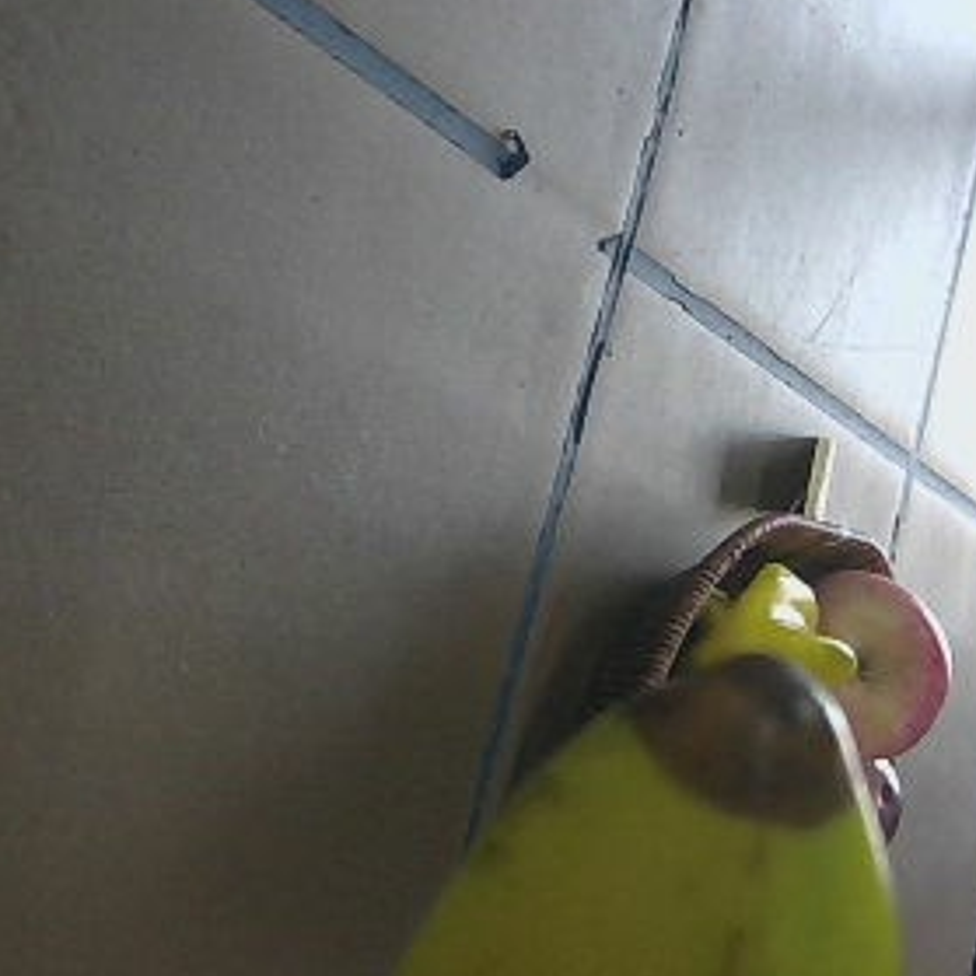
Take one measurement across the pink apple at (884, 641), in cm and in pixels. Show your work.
True size ≈ 7.6 cm
Opposite edges: (868, 575), (911, 745)
Size in the image = sqrt((911 - 868)^2 + (745 - 575)^2) = 175 px
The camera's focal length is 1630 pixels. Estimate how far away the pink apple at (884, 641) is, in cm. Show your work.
Depth = focal length * true size / size in the image = 1630 * 7.6 / 175 = 70.8 cm
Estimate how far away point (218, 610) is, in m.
0.449
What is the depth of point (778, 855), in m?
0.156
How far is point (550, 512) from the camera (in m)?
0.595
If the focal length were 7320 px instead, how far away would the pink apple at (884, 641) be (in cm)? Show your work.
Depth = focal length * true size / size in the image = 7320 * 7.6 / 175 = 317.9 cm
